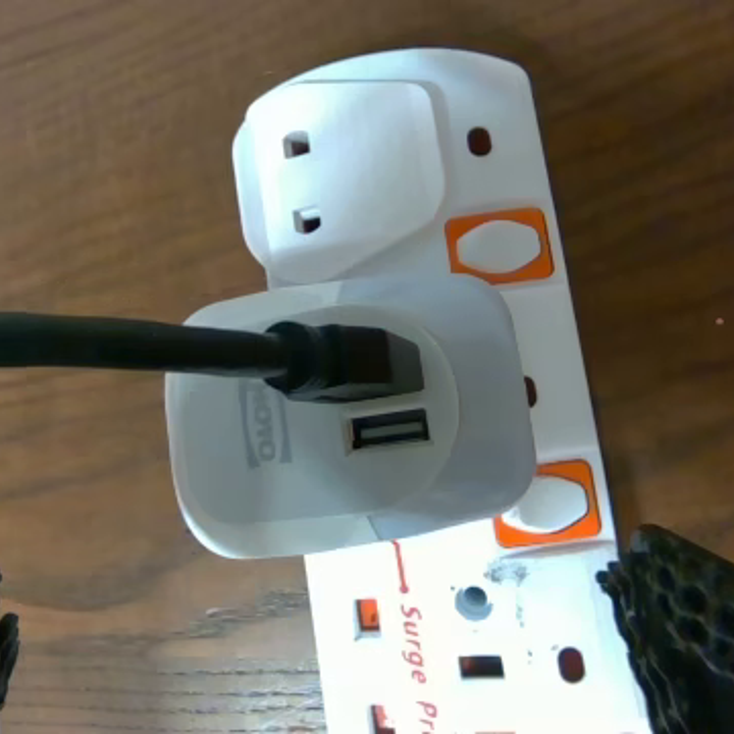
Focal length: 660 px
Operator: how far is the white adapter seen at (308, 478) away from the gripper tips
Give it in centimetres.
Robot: Roughly 2.6 centimeters
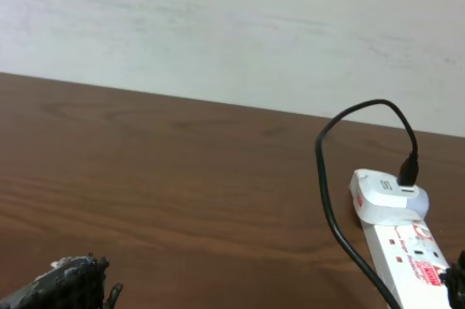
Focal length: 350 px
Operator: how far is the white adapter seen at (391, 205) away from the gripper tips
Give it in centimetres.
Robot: Roughly 26.7 centimeters
